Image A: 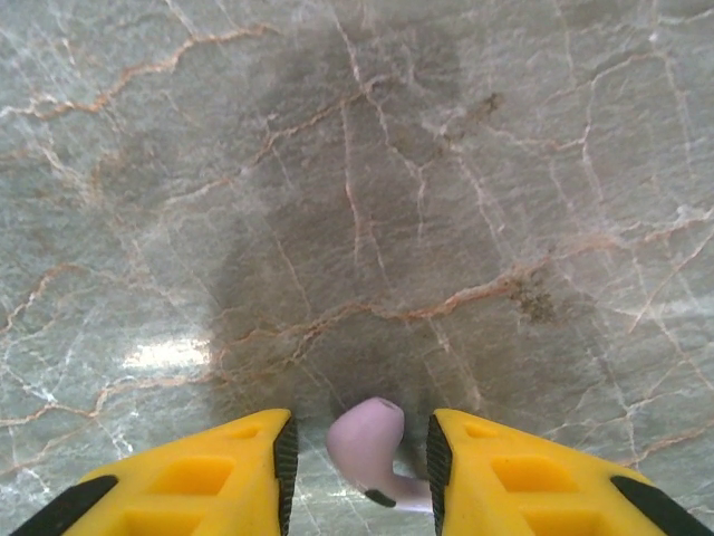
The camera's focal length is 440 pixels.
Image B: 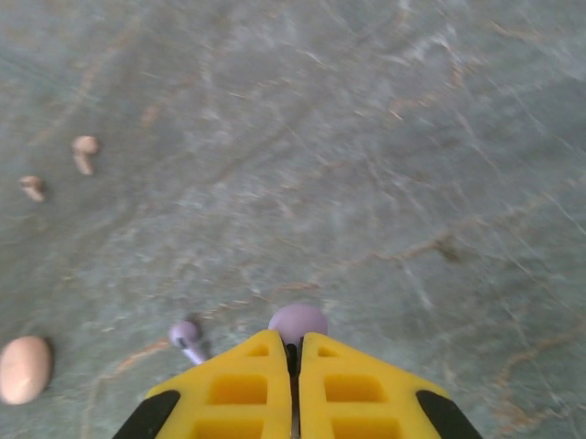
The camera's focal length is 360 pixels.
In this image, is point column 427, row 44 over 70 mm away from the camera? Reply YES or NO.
YES

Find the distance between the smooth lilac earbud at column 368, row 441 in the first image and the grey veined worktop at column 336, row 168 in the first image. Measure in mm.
52

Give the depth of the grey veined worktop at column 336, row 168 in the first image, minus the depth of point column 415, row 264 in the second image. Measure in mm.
-84

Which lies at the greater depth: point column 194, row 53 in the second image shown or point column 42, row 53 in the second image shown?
point column 42, row 53 in the second image shown

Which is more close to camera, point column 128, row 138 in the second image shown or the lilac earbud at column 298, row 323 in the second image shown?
lilac earbud at column 298, row 323 in the second image shown

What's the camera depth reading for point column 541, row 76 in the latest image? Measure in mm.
146

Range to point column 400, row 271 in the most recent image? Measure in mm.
161

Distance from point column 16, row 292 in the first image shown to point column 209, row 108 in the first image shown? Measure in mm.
52

